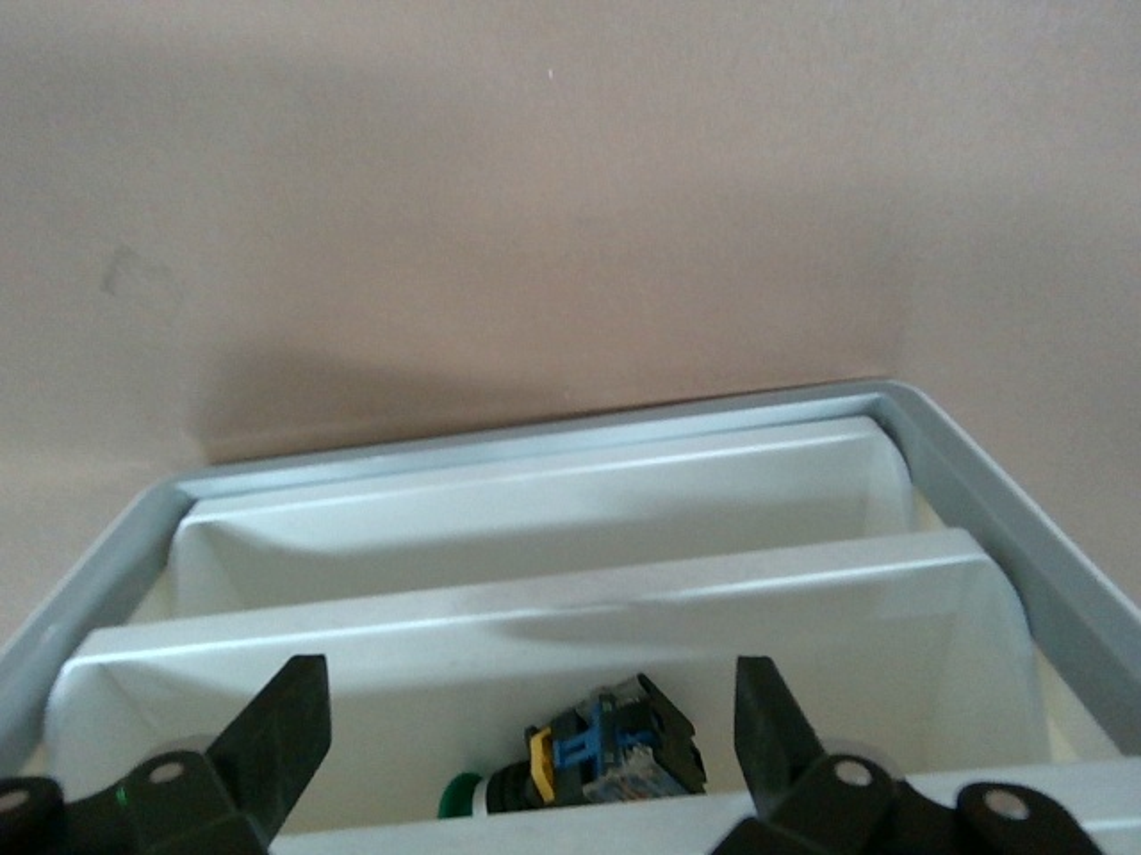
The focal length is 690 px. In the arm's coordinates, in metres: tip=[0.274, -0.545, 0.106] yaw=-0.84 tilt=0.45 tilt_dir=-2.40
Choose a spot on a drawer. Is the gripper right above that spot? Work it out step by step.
Drawer: at (537, 606)
Going straight down, the gripper lands at: (536, 625)
Offset right in the picture ≈ 0.000 m
Offset up in the picture ≈ 0.006 m
Picture right, in the arm's axes = (cos(yaw), sin(yaw)) = (cos(-0.84), sin(-0.84)) = (0.667, -0.745)
Picture up, in the arm's axes = (-sin(yaw), cos(yaw)) = (0.745, 0.667)
Move = offset right * picture right + offset up * picture up = 0.000 * (0.667, -0.745) + 0.006 * (0.745, 0.667) = (0.004, 0.004) m
Goal = tip + move = (0.274, -0.545) + (0.004, 0.004) = (0.278, -0.541) m
Distance to move = sqrt(0.004^2 + 0.004^2) = 0.006 m
Lined up (within 0.02 m)? 0.006 < 0.02, so yes
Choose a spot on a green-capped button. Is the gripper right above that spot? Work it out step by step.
Green-capped button: at (596, 763)
Going straight down, the gripper lands at: (536, 625)
Offset right in the picture ≈ 0.016 m
Offset up in the picture ≈ -0.041 m
Picture right, in the arm's axes = (cos(yaw), sin(yaw)) = (cos(-0.84), sin(-0.84)) = (0.667, -0.745)
Picture up, in the arm's axes = (-sin(yaw), cos(yaw)) = (0.745, 0.667)
Move = offset right * picture right + offset up * picture up = 0.016 * (0.667, -0.745) + (-0.041) * (0.745, 0.667) = (-0.020, -0.039) m
Goal = tip + move = (0.274, -0.545) + (-0.020, -0.039) = (0.254, -0.584) m
Distance to move = sqrt((-0.020)^2 + (-0.039)^2) = 0.044 m
Lined up (within 0.02 m)? 0.044 >= 0.02, so no
